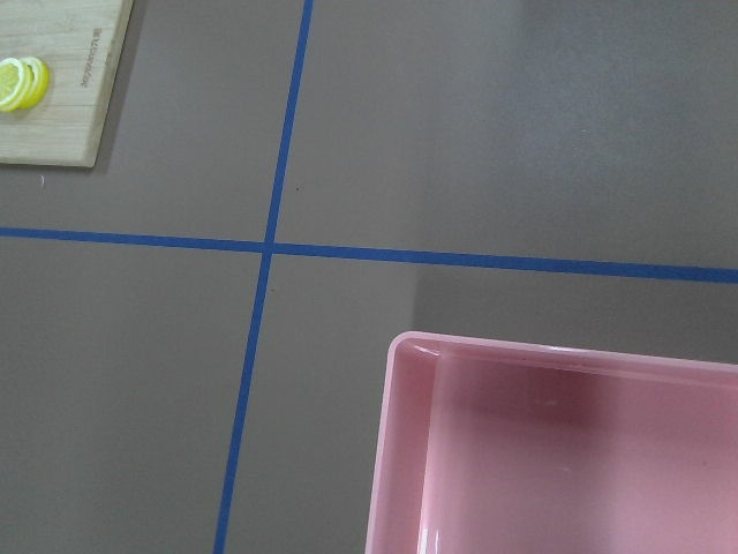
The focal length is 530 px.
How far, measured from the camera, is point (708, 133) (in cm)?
39.6

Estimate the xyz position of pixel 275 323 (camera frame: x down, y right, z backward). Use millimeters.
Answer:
(44, -86, -482)

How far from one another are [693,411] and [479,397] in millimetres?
146

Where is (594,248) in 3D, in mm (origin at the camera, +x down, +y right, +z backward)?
(-20, 171, -408)

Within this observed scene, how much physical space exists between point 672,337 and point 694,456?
81mm

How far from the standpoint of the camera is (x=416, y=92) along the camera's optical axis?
476 millimetres

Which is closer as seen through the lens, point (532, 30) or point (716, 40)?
point (716, 40)

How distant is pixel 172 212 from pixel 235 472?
10.22 inches

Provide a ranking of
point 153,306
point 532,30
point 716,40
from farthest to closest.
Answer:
point 153,306, point 532,30, point 716,40

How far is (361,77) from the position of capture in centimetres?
49.6

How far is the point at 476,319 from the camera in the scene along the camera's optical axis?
1.397ft

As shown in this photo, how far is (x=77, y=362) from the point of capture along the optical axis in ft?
1.79

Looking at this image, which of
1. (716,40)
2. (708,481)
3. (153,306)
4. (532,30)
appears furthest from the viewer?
(153,306)

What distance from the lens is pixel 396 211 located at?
1.518 feet

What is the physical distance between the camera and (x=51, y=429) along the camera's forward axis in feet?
1.78

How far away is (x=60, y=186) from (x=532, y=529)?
22.84 inches

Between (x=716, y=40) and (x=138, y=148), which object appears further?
(x=138, y=148)

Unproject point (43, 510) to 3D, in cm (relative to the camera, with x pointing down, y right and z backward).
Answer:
(23.4, -32.5, -52.7)

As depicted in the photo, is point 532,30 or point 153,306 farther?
point 153,306

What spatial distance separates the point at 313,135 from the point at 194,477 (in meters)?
0.33

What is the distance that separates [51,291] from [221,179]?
23.1cm

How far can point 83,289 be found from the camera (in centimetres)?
55.8

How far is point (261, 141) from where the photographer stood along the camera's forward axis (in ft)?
1.70
